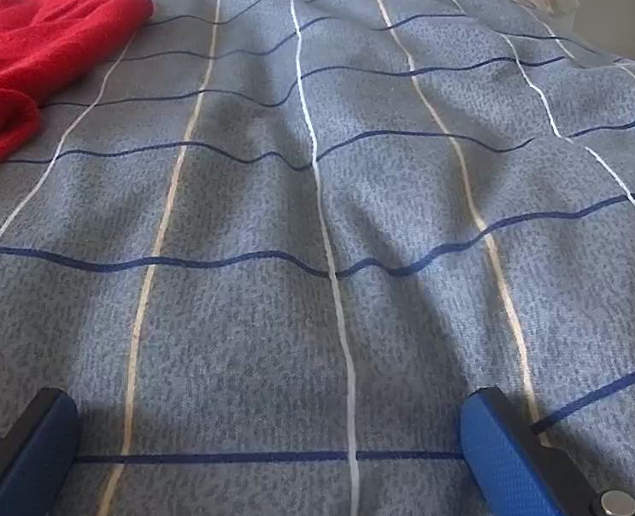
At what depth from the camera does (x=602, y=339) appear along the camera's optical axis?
3.90 inches

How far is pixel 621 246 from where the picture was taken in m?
0.118

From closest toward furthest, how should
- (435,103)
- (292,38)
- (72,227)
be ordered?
1. (72,227)
2. (435,103)
3. (292,38)

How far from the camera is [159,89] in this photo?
0.204 m

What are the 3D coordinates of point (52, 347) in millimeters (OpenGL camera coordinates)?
(-56, -19, -101)

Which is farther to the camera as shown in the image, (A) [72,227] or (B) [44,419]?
(A) [72,227]

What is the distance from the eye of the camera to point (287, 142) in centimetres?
17.3

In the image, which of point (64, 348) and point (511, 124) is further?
point (511, 124)

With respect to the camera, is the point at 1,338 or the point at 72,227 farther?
the point at 72,227

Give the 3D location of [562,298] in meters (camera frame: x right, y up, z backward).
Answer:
(0.055, -0.009, -0.108)

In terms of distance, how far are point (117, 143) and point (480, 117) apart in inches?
5.13

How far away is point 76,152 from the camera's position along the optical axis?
0.160m

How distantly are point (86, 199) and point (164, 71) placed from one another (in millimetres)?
104

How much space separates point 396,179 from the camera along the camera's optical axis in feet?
0.482

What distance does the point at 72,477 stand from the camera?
85mm

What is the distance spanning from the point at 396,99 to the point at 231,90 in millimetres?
67

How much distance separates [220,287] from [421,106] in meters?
0.107

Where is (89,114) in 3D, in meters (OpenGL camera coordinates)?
(-0.087, 0.056, -0.183)

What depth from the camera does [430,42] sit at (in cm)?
22.5

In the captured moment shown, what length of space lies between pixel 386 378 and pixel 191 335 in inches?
1.63

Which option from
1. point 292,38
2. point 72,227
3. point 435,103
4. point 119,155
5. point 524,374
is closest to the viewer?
point 524,374

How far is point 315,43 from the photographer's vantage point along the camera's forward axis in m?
0.224
